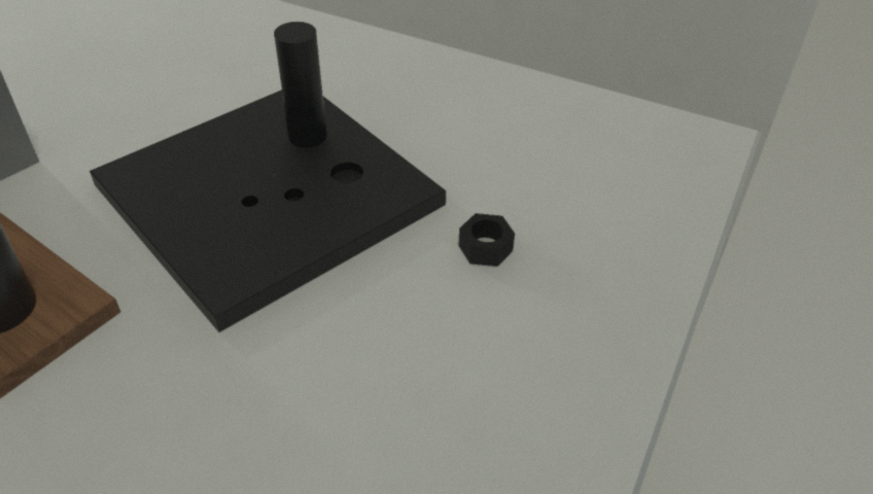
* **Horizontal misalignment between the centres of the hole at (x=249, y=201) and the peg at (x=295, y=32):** 0.05 metres
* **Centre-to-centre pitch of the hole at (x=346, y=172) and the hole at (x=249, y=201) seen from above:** 0.04 metres
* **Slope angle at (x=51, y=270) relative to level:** 0 deg
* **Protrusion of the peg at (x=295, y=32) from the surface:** 0.05 metres
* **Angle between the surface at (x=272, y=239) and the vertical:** 90 deg
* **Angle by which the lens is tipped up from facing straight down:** 45 deg
